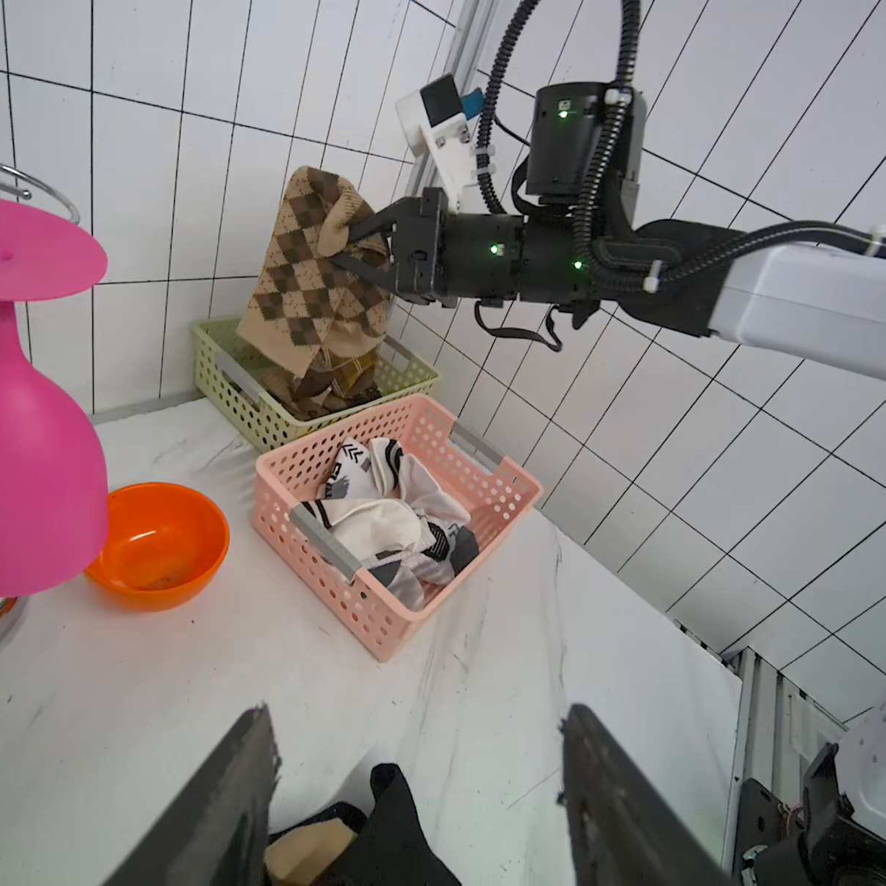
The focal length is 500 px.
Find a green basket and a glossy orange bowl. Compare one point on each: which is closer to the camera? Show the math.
Green basket: pixel (230, 364), depth: about 57.0 cm
Glossy orange bowl: pixel (166, 545), depth: about 43.9 cm
Compare the depths: 43.9 < 57.0
Closer to the camera: glossy orange bowl
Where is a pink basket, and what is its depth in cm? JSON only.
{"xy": [496, 490], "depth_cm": 64.0}
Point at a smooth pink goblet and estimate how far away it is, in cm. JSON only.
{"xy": [14, 487], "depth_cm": 23.2}
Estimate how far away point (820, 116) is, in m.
0.49
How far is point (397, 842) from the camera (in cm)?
32.2
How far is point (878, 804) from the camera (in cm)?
33.0
